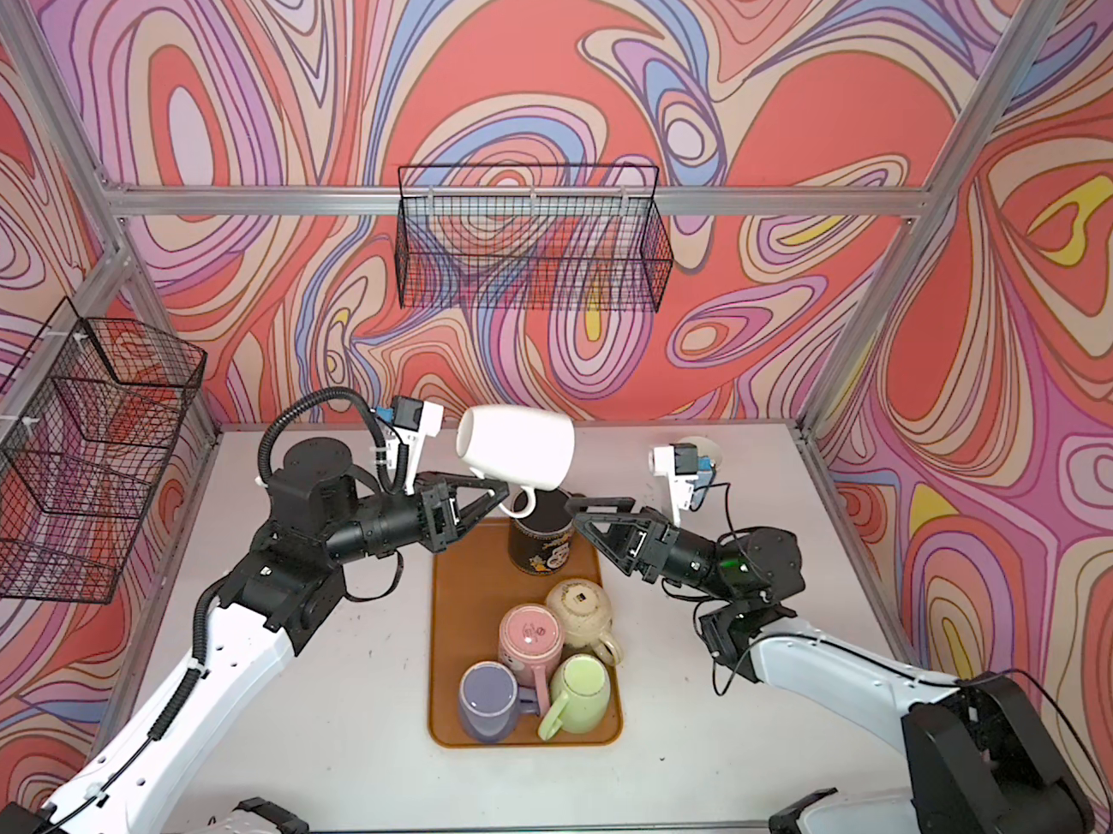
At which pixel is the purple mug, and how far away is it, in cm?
(490, 694), 81.2 cm
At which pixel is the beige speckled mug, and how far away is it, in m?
(583, 608), 0.882 m
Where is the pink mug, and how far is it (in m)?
(531, 634), 0.831 m
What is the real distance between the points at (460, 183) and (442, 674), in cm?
71.7
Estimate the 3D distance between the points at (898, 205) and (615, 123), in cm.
43.7
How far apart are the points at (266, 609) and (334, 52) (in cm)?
70.9
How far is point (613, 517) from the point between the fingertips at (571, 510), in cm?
5.8
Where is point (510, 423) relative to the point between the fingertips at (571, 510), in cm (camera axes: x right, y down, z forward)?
-7.0, -9.0, -5.8
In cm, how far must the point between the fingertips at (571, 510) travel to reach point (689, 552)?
13.1
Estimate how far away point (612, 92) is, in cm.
83.2
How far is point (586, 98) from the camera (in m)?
0.845
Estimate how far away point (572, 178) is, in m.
0.921
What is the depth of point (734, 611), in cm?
64.9
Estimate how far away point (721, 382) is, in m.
1.207
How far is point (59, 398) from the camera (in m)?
0.782
